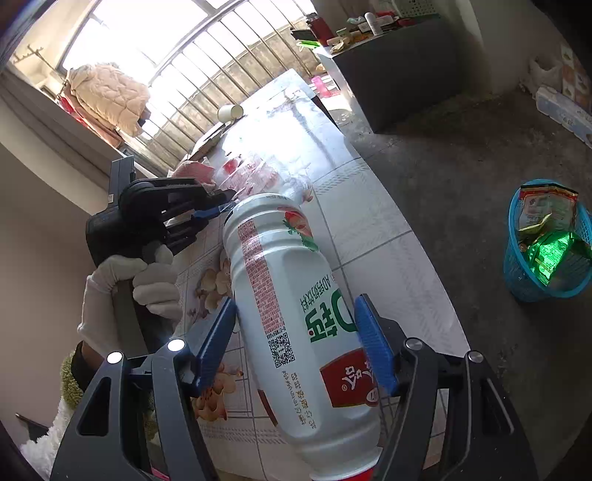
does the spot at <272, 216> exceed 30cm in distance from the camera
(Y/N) N
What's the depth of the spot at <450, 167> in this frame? 60.9cm
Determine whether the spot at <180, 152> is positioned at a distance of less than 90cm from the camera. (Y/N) N
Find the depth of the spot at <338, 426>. 7.6cm
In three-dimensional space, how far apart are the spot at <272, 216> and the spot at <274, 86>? 72.7cm
